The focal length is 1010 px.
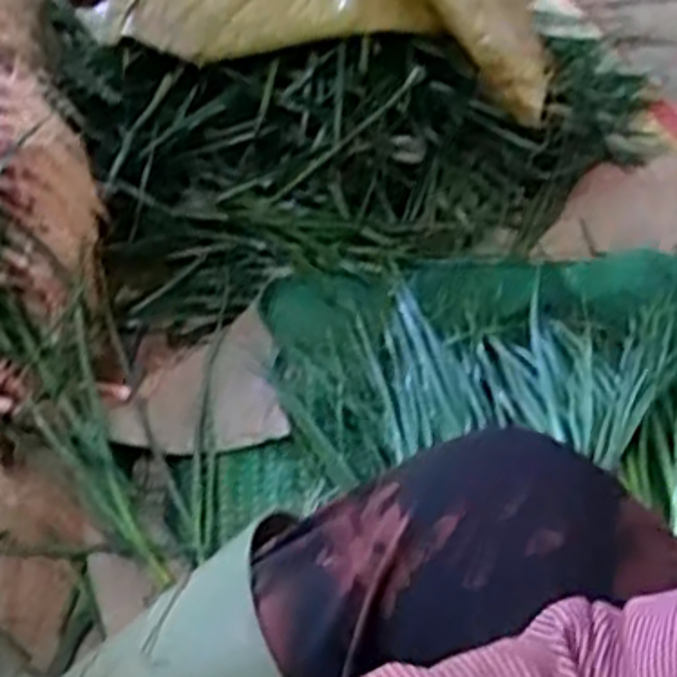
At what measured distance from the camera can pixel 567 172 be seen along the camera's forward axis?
1204 mm

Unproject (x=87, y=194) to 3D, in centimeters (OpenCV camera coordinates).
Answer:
(-23.1, -13.3, 92.2)

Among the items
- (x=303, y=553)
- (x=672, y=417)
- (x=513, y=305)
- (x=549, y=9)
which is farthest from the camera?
(x=549, y=9)

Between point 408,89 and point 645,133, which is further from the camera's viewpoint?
point 645,133

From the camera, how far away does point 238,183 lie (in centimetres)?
110.8

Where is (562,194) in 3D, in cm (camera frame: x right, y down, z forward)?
(25.1, -16.2, 115.7)

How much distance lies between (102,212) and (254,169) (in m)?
0.217

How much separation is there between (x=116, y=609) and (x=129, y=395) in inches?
8.14

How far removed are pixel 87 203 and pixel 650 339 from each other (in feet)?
1.791

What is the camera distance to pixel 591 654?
28.8 centimetres

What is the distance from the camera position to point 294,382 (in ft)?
3.134

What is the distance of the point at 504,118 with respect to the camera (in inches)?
42.42

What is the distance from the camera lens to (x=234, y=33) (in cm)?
107.9

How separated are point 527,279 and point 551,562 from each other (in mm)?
655

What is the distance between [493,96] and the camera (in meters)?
1.094

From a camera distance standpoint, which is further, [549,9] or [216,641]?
[549,9]

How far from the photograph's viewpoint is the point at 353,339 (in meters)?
0.977

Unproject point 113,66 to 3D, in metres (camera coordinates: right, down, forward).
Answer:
(-0.244, -0.295, 1.084)

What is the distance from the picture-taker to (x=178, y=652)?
21.15 inches

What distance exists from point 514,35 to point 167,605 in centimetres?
69.6

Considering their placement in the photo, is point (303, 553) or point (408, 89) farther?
point (408, 89)

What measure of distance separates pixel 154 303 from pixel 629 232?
1.774 ft

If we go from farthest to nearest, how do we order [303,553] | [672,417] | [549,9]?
1. [549,9]
2. [672,417]
3. [303,553]
